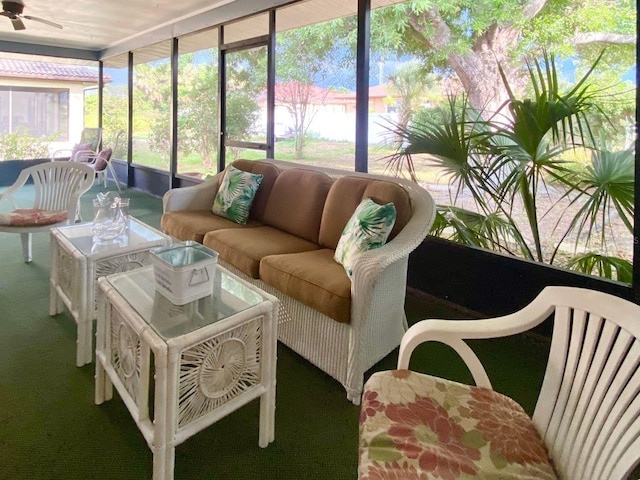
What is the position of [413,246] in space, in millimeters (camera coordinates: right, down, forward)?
(410, 28, 1978)

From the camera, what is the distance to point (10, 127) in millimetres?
9133

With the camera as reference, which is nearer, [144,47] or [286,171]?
[286,171]

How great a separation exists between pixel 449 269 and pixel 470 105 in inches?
39.7

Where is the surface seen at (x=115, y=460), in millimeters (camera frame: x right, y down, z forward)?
(-679, 732, 1499)

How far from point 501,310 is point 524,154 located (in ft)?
2.87

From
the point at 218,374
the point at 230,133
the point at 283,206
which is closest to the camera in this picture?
the point at 218,374

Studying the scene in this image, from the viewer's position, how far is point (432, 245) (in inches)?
116

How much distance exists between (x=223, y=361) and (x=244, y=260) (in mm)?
938

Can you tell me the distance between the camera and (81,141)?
7645 millimetres

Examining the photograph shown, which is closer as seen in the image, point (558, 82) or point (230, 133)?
point (558, 82)

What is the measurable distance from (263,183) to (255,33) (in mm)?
2429

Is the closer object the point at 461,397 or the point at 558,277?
the point at 461,397

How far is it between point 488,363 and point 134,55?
713 cm

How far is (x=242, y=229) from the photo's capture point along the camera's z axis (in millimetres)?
2826

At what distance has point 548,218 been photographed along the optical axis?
2.46m

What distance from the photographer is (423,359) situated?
219 cm

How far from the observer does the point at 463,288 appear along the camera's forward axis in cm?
277

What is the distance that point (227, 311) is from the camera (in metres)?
1.55

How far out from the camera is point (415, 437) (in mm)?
1026

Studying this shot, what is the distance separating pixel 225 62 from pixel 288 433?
14.8ft

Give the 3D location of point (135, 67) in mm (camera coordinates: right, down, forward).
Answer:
(-2947, -2755, 7211)

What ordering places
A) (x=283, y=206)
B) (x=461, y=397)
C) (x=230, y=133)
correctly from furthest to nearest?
(x=230, y=133), (x=283, y=206), (x=461, y=397)
